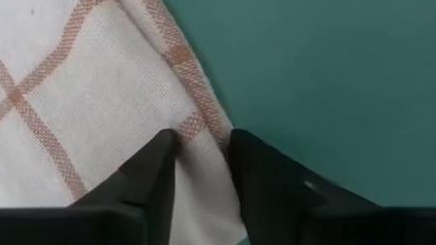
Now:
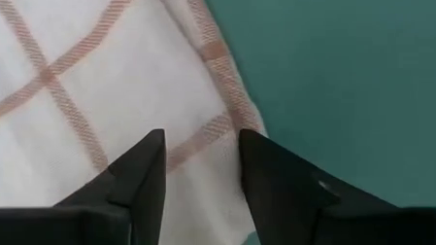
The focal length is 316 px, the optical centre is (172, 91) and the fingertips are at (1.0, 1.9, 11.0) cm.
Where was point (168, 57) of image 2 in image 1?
[133, 65]
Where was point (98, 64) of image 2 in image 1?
[64, 79]
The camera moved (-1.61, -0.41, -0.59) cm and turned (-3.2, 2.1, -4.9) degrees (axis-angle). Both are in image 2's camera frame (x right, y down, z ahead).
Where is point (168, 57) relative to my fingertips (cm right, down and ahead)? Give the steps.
In image 1: (133, 65)
Lens distortion: small
With the camera's turn undone = (133, 65) rotated by (3.2, -2.1, 4.9) degrees = (124, 43)
Parallax in x = 124 - 168 = -44 px
Pixels from centre = 124 - 172 = -48 px
Depth = (focal length * move right - pixels from centre * move ahead) / parallax = (316 * (-1.61) - (-48) * (-0.59)) / (-44) = (-508.76 - 28.32) / (-44) = -537.08 / (-44) = 12.2 cm
Right of the camera = (x - centre x) * depth / focal length = (168 - 172) * 12.2 / 316 = -0.2 cm
Down from the camera = (y - centre y) * depth / focal length = (57 - 91) * 12.2 / 316 = -1.3 cm
From the fingertips = (right, down, depth) - fingertips = (-0.2, -1.3, 12.2) - (1.0, 1.9, 11.0) = (-1.2, -3.2, 1.2) cm
Would closing now pinch that exact spot? no
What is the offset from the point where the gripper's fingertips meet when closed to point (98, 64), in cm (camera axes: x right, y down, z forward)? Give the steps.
In image 1: (64, 79)
Lens distortion: small
With the camera's turn undone = (64, 79) rotated by (3.2, -2.1, 4.9) degrees = (53, 51)
Parallax in x = 53 - 98 = -45 px
Pixels from centre = 53 - 172 = -119 px
Depth = (focal length * move right - pixels from centre * move ahead) / parallax = (316 * (-1.61) - (-119) * (-0.59)) / (-45) = (-508.76 - 70.21) / (-45) = -578.97 / (-45) = 12.9 cm
Right of the camera = (x - centre x) * depth / focal length = (98 - 172) * 12.9 / 316 = -3.0 cm
Down from the camera = (y - centre y) * depth / focal length = (64 - 91) * 12.9 / 316 = -1.1 cm
From the fingertips = (right, down, depth) - fingertips = (-3.0, -1.1, 12.9) - (1.0, 1.9, 11.0) = (-4.0, -3.0, 1.9) cm
Would closing now pinch that exact spot? no
